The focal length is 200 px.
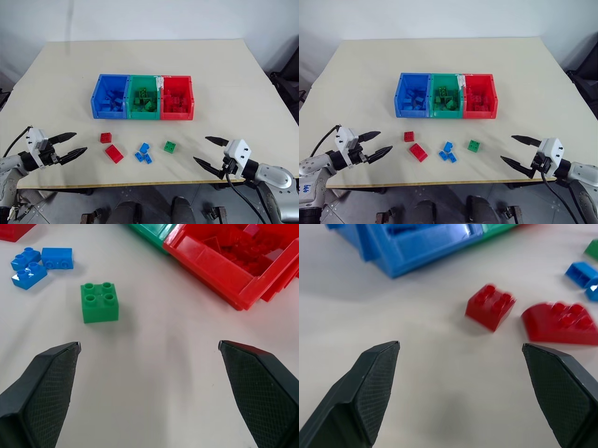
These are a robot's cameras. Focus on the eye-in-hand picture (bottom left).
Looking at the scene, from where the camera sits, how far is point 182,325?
19.6 cm

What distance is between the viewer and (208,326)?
200 millimetres

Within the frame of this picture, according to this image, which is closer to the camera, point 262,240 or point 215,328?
point 215,328

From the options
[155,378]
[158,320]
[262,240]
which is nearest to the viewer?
[155,378]

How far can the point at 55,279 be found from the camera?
213 mm

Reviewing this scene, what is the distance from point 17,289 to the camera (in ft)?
0.642

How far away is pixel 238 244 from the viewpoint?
240mm

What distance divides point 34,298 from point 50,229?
0.473 feet

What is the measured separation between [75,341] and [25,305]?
0.217 feet

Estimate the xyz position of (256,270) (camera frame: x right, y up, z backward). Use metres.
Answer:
(0.116, 0.072, -0.223)

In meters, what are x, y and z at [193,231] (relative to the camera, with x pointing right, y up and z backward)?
(0.051, 0.121, -0.233)

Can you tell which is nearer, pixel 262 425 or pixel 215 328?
pixel 262 425

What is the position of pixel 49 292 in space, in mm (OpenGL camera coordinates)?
(-102, 44, -200)

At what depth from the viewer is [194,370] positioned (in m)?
0.167

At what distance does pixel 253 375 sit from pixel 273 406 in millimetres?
13

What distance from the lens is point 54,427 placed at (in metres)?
0.070

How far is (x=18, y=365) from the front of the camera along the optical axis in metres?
0.147

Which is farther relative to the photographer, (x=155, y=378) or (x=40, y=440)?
(x=155, y=378)

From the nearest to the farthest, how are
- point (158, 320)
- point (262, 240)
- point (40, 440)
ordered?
1. point (40, 440)
2. point (158, 320)
3. point (262, 240)

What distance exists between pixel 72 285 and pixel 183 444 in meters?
0.179

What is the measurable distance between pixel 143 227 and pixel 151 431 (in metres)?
0.227

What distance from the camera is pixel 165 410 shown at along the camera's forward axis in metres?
0.144

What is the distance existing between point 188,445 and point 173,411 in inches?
0.89
